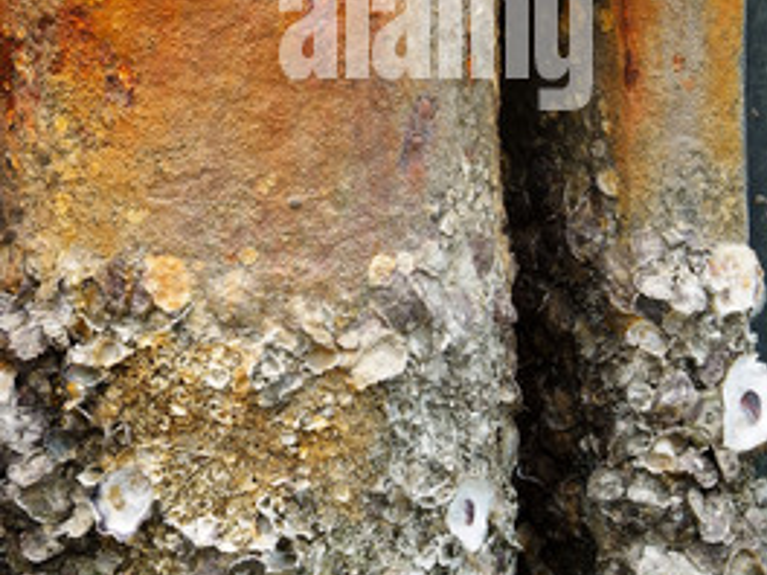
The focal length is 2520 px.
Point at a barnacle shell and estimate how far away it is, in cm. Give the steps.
Location: (751, 405)
Opposite edges: (748, 451), (753, 355)
Size in the image = sqrt((753 - 748)^2 + (451 - 355)^2) = 96 px
True size: about 4.8 cm
Depth = focal length * true size / size in the image = 2520 * 4.8 / 96 = 126.0 cm
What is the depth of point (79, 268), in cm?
116.5
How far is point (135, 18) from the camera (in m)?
1.151
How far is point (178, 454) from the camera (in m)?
1.153
